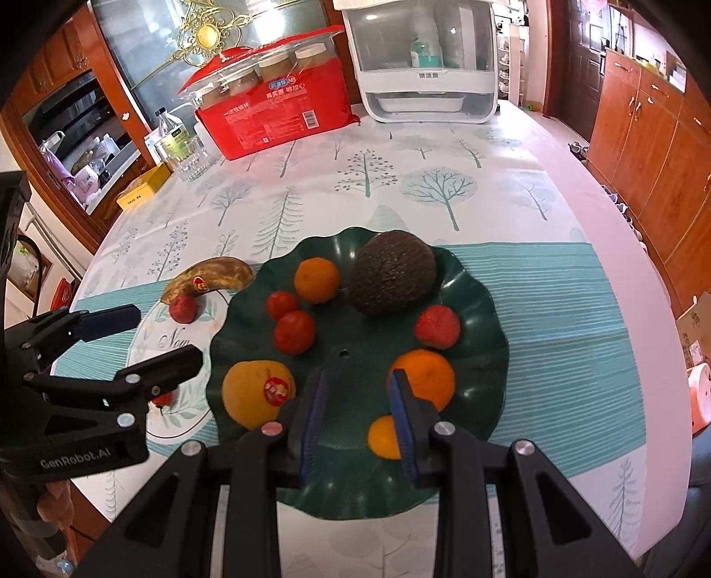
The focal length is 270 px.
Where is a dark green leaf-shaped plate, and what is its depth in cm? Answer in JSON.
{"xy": [349, 484], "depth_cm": 15.5}
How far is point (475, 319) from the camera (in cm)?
19.3
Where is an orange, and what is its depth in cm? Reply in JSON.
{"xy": [430, 374], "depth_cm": 16.2}
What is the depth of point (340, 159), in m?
0.384
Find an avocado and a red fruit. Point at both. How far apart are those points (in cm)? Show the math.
Avocado: at (393, 274), depth ≈ 18.6 cm
Red fruit: at (438, 328), depth ≈ 18.2 cm
Offset in the image plane ≈ 4.8 cm
Depth offset = 18.6 - 18.2 = 0.4 cm
Total distance = sqrt(offset in the image plane^2 + depth offset^2) = sqrt(4.8^2 + 0.4^2) = 4.8 cm
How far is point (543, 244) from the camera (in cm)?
23.7
